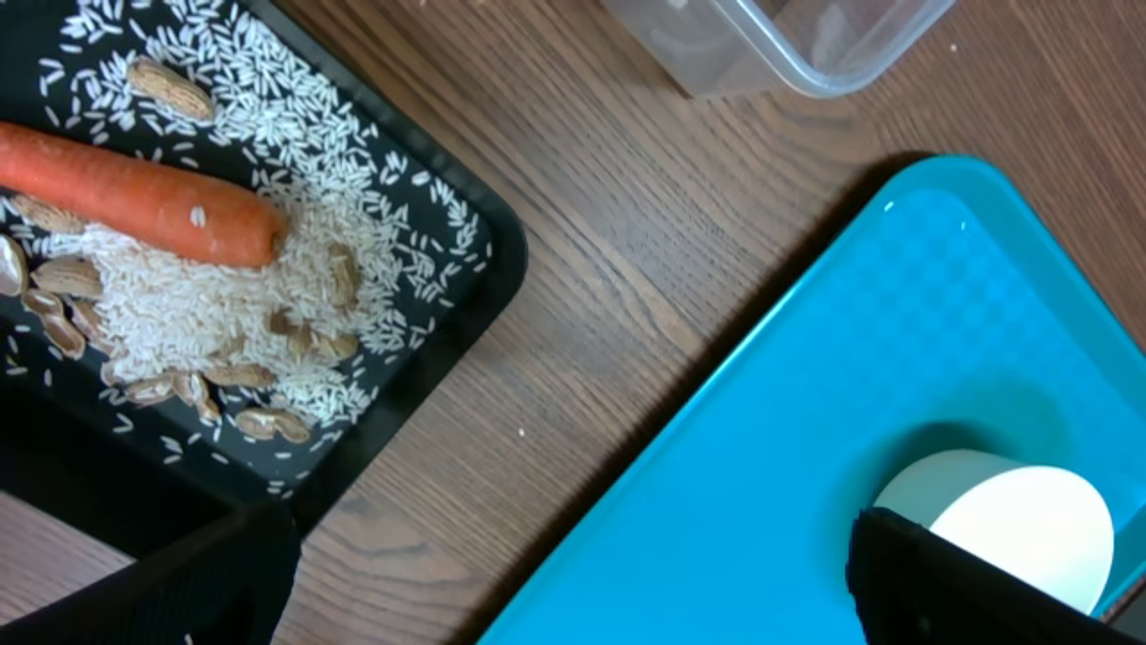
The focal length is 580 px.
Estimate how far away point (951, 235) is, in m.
0.286
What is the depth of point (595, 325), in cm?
26.6
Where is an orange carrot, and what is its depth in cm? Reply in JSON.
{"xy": [145, 189], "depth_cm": 19.7}
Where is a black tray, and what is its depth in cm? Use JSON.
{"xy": [448, 341], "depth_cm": 24.5}
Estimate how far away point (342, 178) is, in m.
0.229
